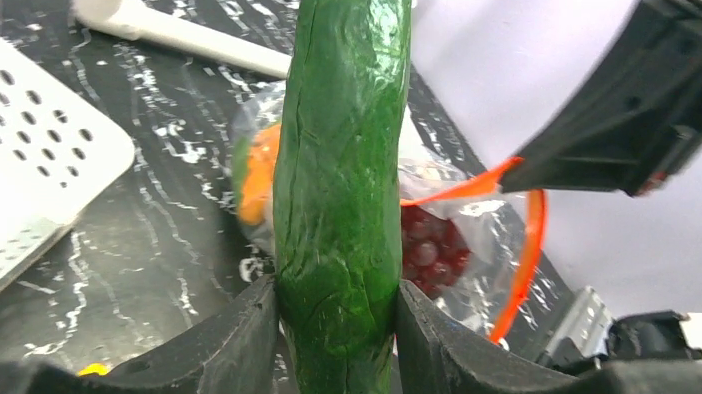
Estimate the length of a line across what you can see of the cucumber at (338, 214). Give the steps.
Real size ≈ 3.7 cm
Endpoints: (273, 212), (399, 217)
Size in pixels = √((399 - 273)² + (217 - 212)²) = 126 px
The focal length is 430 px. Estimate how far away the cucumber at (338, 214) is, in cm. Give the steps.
Distance = focal length · real size / size in pixels = 430 · 3.7 / 126 = 12.6 cm
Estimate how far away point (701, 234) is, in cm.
62.7
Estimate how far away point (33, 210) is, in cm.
25.6
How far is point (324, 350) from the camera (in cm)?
13.2
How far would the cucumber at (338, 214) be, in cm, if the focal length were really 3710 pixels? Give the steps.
Distance = focal length · real size / size in pixels = 3710 · 3.7 / 126 = 108.9 cm
